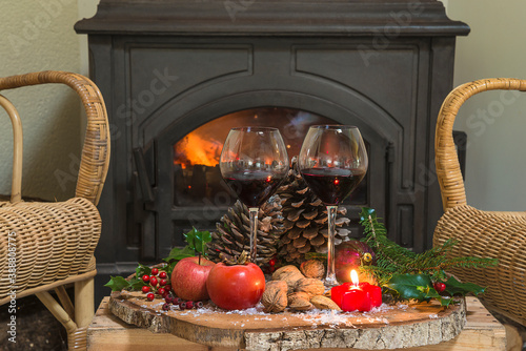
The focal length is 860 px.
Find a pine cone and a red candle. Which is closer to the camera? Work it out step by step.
Pine cone: at (305, 220), depth ≈ 129.6 cm
Red candle: at (357, 295), depth ≈ 109.7 cm
Compare the depths: 109.7 < 129.6
Answer: red candle
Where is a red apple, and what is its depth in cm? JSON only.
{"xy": [191, 279], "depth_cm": 114.6}
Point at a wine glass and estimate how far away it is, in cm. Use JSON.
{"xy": [331, 173], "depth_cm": 117.3}
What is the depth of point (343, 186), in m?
1.184
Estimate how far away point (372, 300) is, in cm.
111.6
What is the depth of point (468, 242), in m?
1.498
